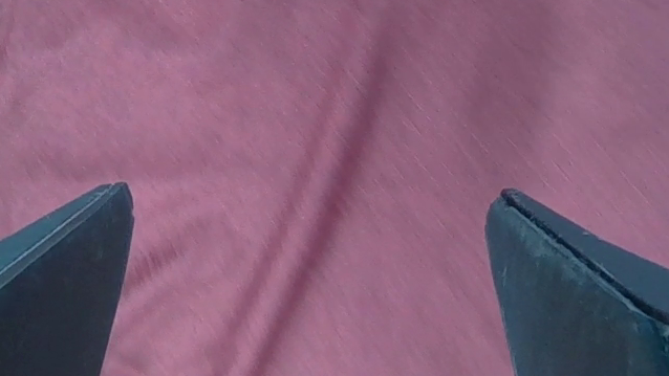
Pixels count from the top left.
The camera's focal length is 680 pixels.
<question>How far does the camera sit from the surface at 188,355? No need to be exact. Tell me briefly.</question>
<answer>Estimated at 338 mm.</answer>
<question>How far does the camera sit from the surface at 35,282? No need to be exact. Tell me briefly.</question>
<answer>Estimated at 99 mm.</answer>
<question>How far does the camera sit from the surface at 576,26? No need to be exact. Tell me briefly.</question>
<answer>Estimated at 266 mm.</answer>
